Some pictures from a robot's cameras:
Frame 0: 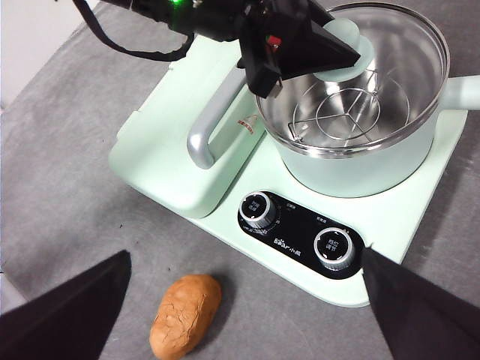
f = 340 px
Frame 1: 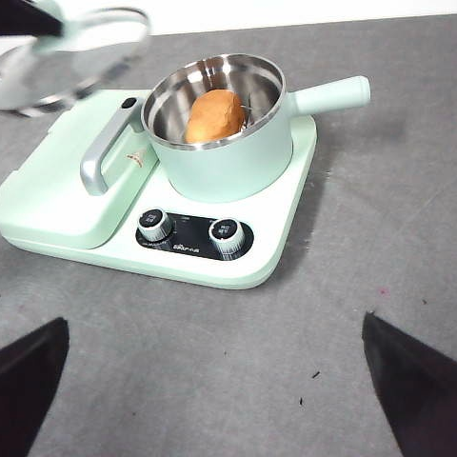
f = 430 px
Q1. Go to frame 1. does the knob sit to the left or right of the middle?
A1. left

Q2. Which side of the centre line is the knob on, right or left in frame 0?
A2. right

